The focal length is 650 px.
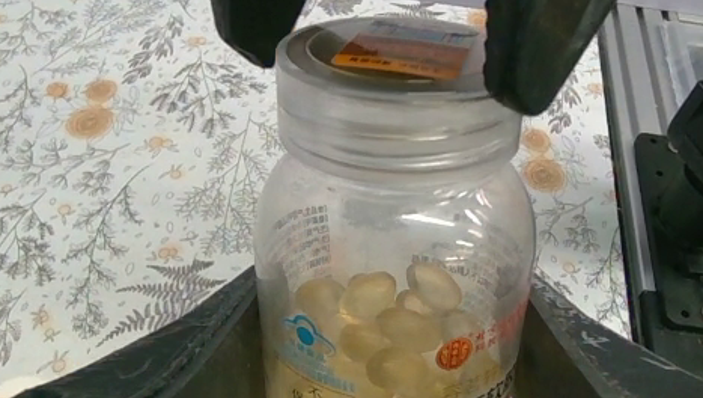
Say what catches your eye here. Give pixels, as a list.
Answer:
- clear yellowish bottle (395,208)

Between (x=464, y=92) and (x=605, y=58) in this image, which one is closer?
(x=464, y=92)

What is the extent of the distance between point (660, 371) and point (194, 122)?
1.800 feet

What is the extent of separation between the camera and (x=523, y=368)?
0.121 m

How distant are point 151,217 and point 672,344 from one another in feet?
1.352

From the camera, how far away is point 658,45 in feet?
2.229

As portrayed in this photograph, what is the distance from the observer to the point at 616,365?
86 mm

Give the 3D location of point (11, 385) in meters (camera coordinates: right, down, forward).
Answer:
(-0.222, 0.122, 0.438)

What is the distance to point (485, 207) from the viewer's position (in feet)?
0.328

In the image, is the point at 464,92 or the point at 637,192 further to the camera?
the point at 637,192

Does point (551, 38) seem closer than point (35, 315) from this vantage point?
Yes

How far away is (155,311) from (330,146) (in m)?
0.417

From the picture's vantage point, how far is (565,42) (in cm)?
8.3

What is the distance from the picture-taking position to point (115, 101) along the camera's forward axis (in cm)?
60.7

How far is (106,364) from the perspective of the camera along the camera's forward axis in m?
0.091

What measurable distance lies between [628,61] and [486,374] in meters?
0.641

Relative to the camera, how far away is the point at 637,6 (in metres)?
0.724

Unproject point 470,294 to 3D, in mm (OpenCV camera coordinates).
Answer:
(19, 15, 100)
